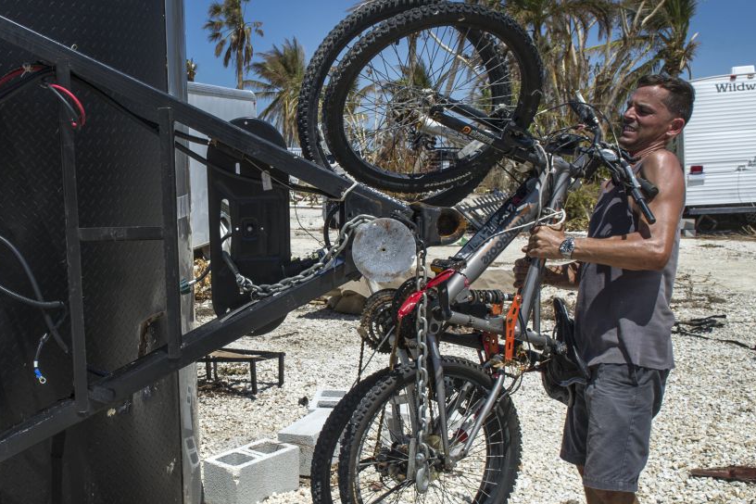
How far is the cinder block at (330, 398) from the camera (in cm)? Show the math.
Opposite edges: (309, 407), (346, 390)
Physical size ≈ 28.4 cm
Size in pixels = √((346 - 309)² + (407 - 390)²) = 41 px
Focal length ≈ 810 px
Distance from the camera = focal length × physical size / size in pixels = 810 × 28.4 / 41 = 561.1 cm
